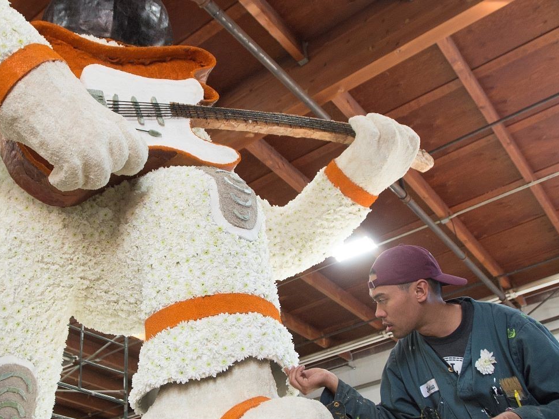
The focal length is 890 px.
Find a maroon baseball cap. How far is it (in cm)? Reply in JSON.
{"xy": [408, 268], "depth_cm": 281.3}
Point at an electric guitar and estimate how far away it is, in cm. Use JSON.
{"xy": [170, 130], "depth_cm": 260.8}
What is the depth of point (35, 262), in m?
2.433
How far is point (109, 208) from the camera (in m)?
2.527
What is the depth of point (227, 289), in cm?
223.6
